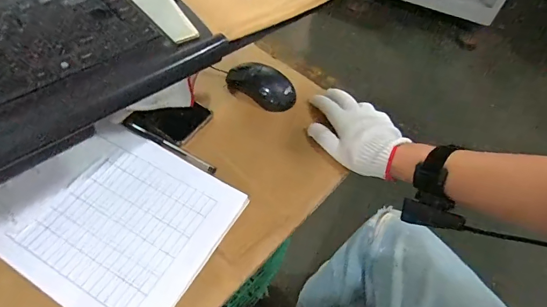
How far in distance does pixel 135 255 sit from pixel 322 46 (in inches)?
15.16

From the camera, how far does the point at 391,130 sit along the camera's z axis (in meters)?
0.52

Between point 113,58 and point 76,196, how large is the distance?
0.21m

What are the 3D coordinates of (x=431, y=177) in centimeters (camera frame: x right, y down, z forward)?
(18.0, 2.8, 44.7)

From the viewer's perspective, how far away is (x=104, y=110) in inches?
12.52

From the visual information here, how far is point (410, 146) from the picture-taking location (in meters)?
0.48

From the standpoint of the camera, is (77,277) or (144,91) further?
(77,277)

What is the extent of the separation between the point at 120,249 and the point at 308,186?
0.804 ft

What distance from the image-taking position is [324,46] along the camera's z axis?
57.1cm

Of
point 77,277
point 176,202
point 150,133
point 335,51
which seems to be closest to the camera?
point 77,277

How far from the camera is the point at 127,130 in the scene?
51.1cm

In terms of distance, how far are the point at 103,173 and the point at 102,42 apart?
20.4cm

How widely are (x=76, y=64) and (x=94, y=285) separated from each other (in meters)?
0.23

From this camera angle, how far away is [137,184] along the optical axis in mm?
472

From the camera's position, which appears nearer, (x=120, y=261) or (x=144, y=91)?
(x=144, y=91)

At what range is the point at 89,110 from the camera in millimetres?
312

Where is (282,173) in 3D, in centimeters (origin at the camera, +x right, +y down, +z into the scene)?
(1.2, 2.7, 52.6)

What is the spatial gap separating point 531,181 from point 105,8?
1.464ft

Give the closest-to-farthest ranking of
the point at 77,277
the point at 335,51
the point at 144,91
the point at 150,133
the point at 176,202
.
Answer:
the point at 144,91, the point at 77,277, the point at 176,202, the point at 150,133, the point at 335,51

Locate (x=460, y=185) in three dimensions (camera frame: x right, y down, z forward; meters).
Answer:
(0.206, 0.035, 0.434)

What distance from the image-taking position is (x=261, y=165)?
53.1 cm

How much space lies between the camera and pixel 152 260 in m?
0.42

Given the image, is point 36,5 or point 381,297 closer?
point 36,5
